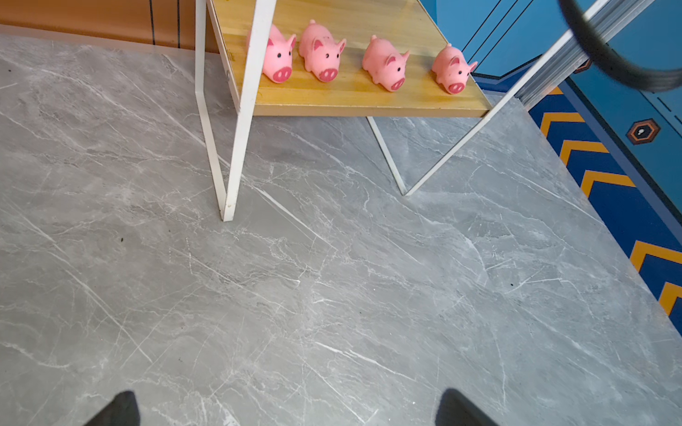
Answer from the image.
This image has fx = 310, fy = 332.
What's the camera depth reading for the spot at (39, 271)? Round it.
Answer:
Approx. 24 cm
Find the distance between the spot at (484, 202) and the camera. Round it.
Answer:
Approx. 58 cm
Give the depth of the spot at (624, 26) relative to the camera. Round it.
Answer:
Approx. 75 cm
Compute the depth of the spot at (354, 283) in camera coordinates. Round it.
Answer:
Approx. 39 cm
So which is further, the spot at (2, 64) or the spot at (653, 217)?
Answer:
The spot at (653, 217)
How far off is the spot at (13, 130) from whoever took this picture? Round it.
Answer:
Approx. 29 cm
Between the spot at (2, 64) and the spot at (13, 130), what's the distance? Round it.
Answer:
Approx. 10 cm
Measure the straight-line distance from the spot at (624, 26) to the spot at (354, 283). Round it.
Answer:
Approx. 78 cm
